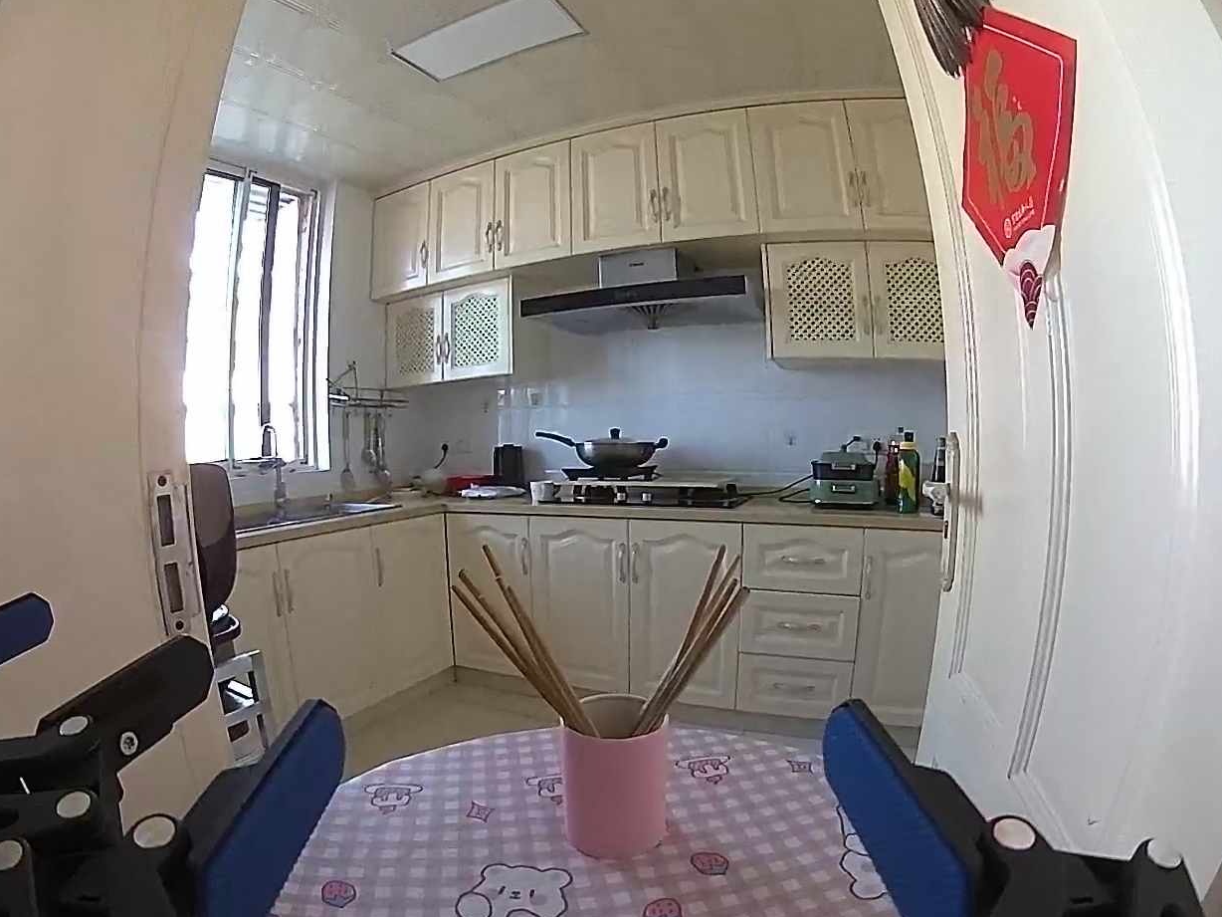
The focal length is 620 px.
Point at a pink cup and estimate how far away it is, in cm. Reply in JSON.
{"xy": [614, 781], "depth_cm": 40.7}
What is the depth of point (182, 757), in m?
0.43
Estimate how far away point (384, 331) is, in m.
2.81
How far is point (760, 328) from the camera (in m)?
2.31
